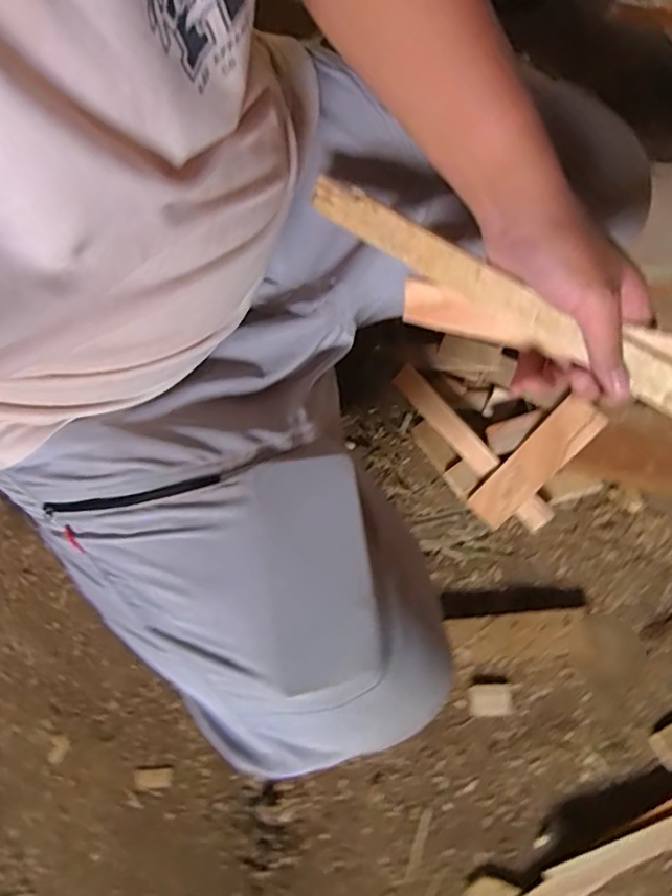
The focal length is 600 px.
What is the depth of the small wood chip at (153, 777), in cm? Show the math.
Edges: (133, 780), (173, 778)
Actual size ≈ 4.7 cm
Apparent size = √((173 - 133)² + (780 - 778)²) = 40 px
Distance = focal length · actual size / apparent size = 600 · 4.7 / 40 = 70.5 cm
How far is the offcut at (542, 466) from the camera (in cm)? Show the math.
Edges: (592, 405), (479, 519)
Actual size ≈ 20.0 cm
Apparent size = √((592 - 479)² + (519 - 405)²) = 161 px
Distance = focal length · actual size / apparent size = 600 · 20.0 / 161 = 74.5 cm
